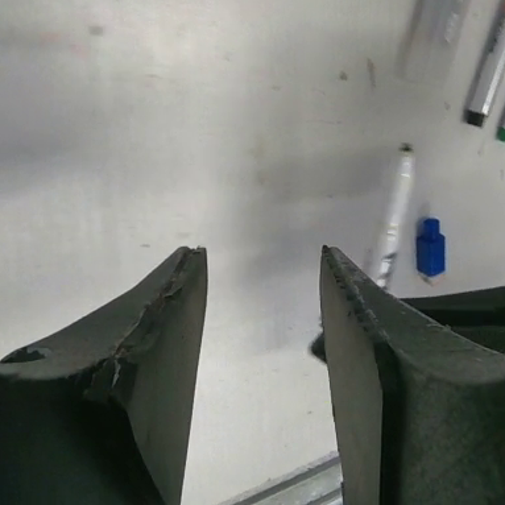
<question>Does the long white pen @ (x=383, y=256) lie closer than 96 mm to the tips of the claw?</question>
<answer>no</answer>
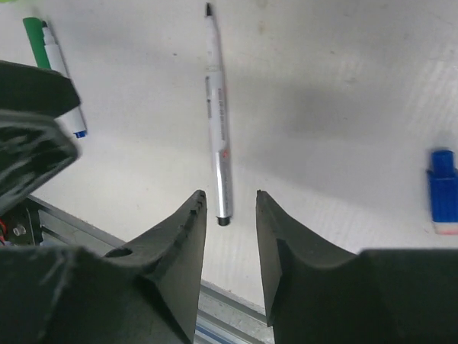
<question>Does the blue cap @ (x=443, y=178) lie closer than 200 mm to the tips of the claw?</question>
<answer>yes</answer>
